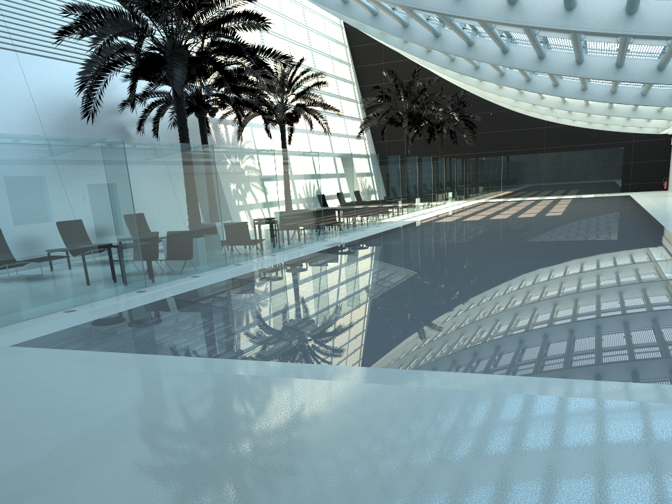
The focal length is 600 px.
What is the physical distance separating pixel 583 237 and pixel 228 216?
9015 millimetres

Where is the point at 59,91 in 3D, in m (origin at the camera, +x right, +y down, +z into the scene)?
(-8.16, -4.63, 19.19)

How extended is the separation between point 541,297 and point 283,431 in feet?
18.3

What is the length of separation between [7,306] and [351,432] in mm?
6824

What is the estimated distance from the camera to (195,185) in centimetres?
1330

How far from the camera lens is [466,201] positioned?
4078 centimetres

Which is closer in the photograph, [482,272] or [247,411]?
[247,411]

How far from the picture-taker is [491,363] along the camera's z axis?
567 centimetres

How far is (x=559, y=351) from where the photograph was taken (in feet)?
19.5

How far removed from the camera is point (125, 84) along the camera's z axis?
72.4 ft

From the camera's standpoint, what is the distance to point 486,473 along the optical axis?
3.39m

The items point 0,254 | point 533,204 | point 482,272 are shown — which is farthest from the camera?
point 533,204

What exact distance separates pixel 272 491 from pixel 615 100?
21.9 metres

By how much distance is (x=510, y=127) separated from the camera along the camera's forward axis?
41.2 m

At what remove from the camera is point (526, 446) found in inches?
146

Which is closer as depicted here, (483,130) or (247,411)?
(247,411)

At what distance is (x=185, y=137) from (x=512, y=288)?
29.0ft

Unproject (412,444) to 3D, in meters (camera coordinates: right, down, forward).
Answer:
(0.51, 1.26, 3.85)

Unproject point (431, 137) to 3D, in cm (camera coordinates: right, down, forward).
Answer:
(630, -734, 4184)

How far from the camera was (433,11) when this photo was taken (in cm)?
1184

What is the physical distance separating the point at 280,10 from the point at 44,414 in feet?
110

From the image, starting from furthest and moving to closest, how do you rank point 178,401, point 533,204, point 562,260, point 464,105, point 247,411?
point 464,105, point 533,204, point 562,260, point 178,401, point 247,411

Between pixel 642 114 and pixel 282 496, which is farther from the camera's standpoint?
pixel 642 114
